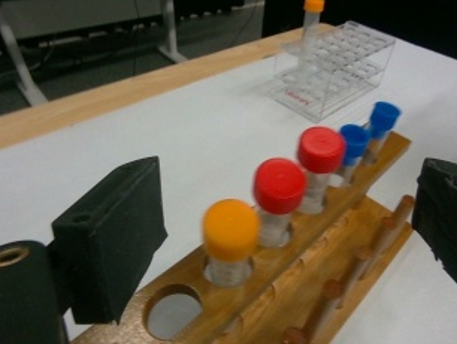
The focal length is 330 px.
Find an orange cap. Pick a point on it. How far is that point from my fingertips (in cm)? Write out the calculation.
Where the fingertips would meet: at (286, 186), depth ≈ 11.4 cm
Orange cap: at (230, 219), depth ≈ 11.8 cm
Ahead = object depth - fingertip depth = 11.8 - 11.4 = 0.4 cm
Right of the fingertips ≈ -2.0 cm
Down from the fingertips ≈ 1.2 cm
Distance = √(ahead² + right² + down²) = √(0.4² + (-2.0)² + 1.2²) = 2.4 cm
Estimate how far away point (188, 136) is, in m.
0.355
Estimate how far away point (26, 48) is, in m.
1.780
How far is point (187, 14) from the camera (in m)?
2.374
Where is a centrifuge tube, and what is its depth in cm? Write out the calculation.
Position in the image: (278, 175)
Edges: (257, 202), (299, 202)
Apparent size = 299 - 257 = 42 px
Real size ≈ 1.7 cm
Distance from the camera = focal length × real size / apparent size = 330 × 1.7 / 42 = 13.4 cm
